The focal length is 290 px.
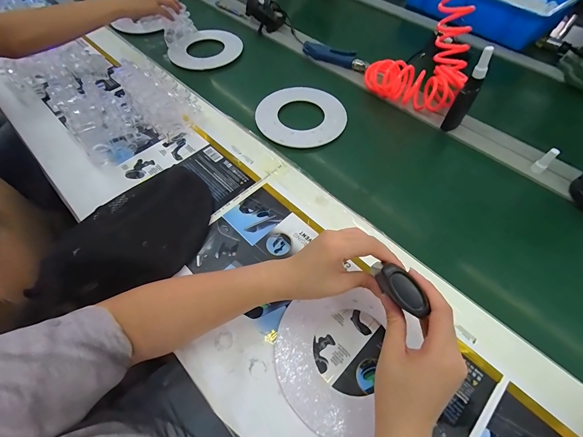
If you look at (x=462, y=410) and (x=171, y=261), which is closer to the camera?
(x=462, y=410)

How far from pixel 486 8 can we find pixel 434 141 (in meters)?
0.473

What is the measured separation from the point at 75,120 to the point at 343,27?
1598mm

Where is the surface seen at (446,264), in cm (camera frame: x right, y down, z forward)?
(37.0, 10.9, 69.0)

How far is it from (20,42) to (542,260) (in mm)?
1096

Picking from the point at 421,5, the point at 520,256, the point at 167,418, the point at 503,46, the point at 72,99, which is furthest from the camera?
the point at 421,5

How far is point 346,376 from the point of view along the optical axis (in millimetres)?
361

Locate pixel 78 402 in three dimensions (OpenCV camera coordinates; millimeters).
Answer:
(-207, 179, 281)

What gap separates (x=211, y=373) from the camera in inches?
14.26

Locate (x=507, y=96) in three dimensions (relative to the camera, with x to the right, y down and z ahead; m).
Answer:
(0.614, -0.346, 0.822)

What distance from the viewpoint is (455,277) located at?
0.683 m

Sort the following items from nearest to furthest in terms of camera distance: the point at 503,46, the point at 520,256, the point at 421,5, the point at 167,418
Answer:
the point at 167,418 < the point at 520,256 < the point at 503,46 < the point at 421,5

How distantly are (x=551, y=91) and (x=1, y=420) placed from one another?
1.159 m

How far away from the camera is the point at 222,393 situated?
13.79 inches

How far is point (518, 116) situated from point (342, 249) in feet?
2.818

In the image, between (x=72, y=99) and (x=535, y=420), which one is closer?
(x=535, y=420)

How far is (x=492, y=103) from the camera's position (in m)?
0.851

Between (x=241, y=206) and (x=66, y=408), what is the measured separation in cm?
32.8

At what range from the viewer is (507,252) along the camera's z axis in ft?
2.011

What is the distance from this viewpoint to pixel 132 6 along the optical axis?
621 mm

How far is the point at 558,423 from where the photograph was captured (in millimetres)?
337

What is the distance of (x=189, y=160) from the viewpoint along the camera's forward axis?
563mm
